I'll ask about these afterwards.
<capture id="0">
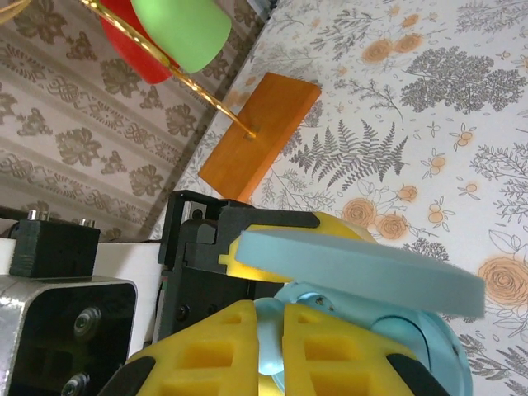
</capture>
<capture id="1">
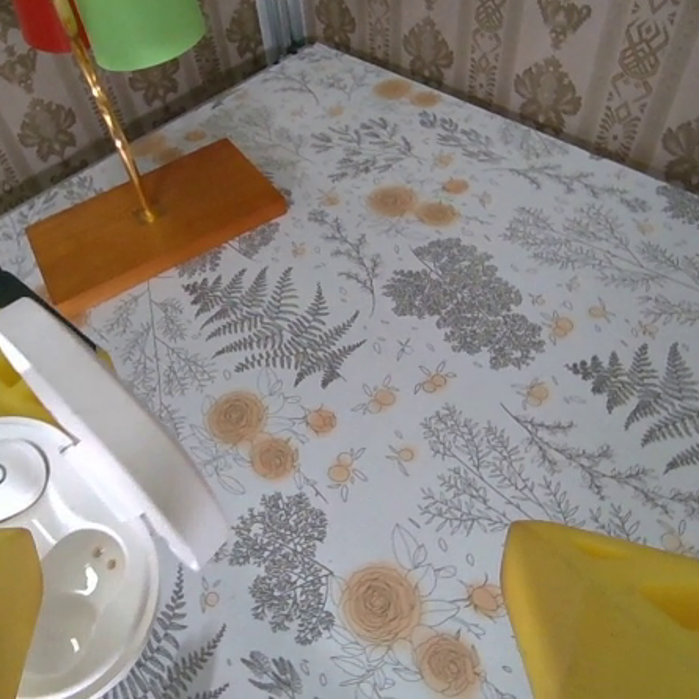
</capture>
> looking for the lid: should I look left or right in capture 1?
Left
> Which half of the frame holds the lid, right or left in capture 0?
Right
